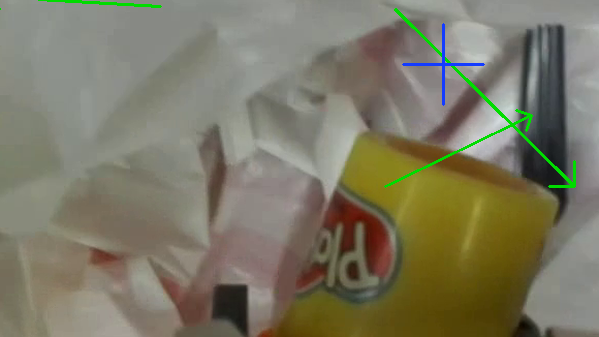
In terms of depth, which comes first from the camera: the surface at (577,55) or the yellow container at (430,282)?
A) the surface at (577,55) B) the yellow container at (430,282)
B

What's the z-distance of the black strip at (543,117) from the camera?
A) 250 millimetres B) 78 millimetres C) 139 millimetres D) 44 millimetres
A

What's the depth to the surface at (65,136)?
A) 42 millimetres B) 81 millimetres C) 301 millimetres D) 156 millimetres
D

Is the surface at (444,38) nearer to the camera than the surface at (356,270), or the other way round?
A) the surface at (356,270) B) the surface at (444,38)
A

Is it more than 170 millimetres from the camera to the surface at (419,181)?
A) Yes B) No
B

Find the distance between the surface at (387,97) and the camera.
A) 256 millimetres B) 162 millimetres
A

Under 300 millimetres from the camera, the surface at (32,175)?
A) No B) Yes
B

